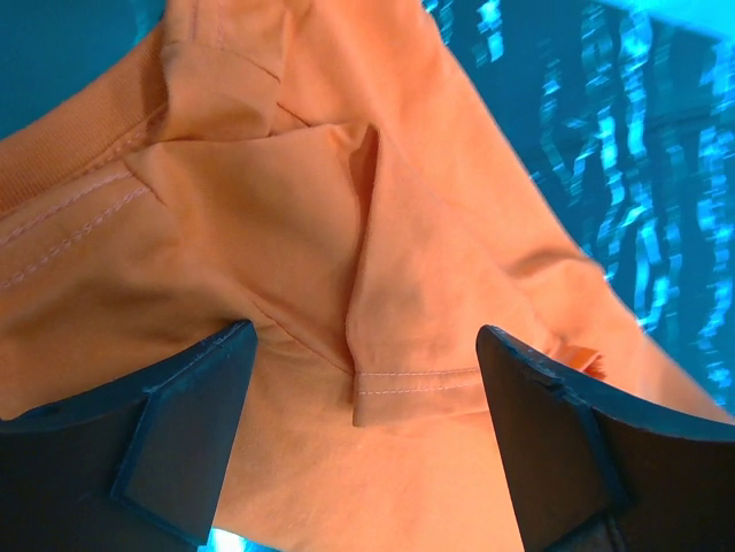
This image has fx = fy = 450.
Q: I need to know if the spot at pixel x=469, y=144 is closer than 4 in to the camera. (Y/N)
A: N.
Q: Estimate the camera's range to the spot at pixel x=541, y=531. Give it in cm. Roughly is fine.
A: Somewhere near 10 cm.
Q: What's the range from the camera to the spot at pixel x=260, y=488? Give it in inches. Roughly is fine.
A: The spot at pixel x=260, y=488 sits about 6 in away.
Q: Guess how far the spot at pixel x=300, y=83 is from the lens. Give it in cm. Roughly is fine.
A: Depth: 15 cm.
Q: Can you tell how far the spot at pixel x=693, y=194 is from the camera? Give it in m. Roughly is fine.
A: It's 0.33 m away.
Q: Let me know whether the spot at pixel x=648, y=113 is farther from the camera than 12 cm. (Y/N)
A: Y.
